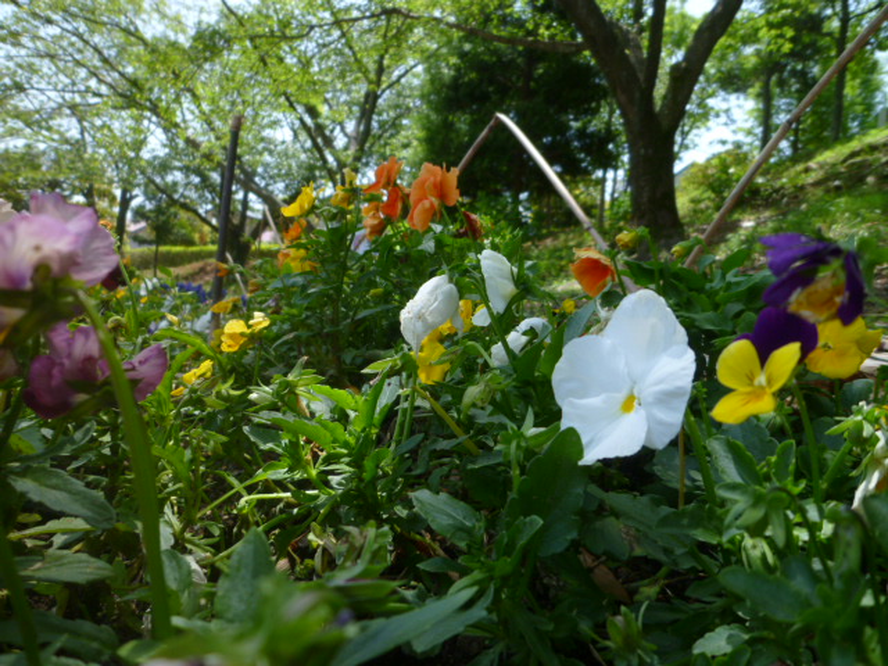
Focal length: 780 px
[request] I'd like to know the width of the white pansy flower at (626, 380). Use a full sentence.
[reply] The white pansy flower at (626, 380) has a width of 6.6 cm.
[request] distance camera the purple pansy flower at (83, 371)
Use a full sentence.
[reply] In this image, the depth of the purple pansy flower at (83, 371) is roughly 26.8 cm.
[request] How big is the purple pansy flower at (83, 371) along its longest side? Use a full sentence.
[reply] The span of the purple pansy flower at (83, 371) along its longest direction is 4.8 cm.
